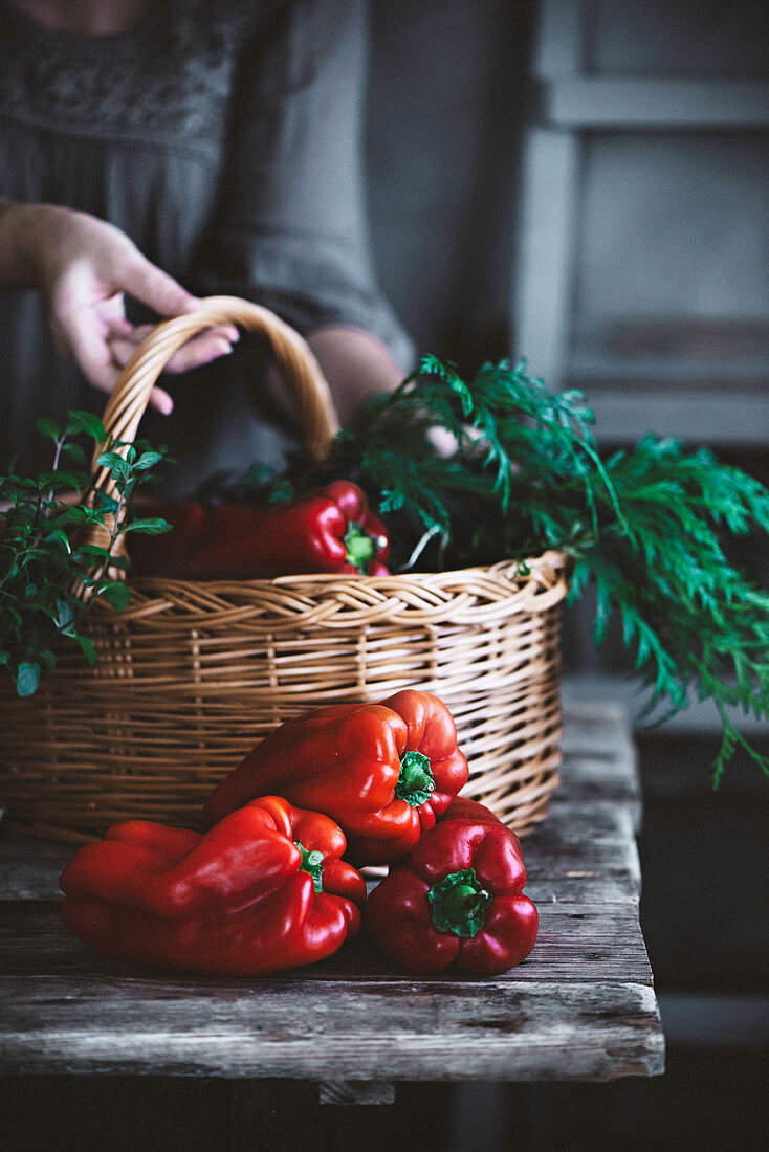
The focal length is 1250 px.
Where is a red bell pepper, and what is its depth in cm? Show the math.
Position in the image: (217, 893)
Endpoints: (65, 900), (365, 886)
Apparent size = sqrt((365 - 65)^2 + (900 - 886)^2) = 300 px
Real size: about 14.5 cm
Distance = focal length * real size / apparent size = 1250 * 14.5 / 300 = 60.4 cm
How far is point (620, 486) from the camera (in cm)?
78.6
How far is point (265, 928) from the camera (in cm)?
60.0
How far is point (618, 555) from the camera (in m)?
0.816
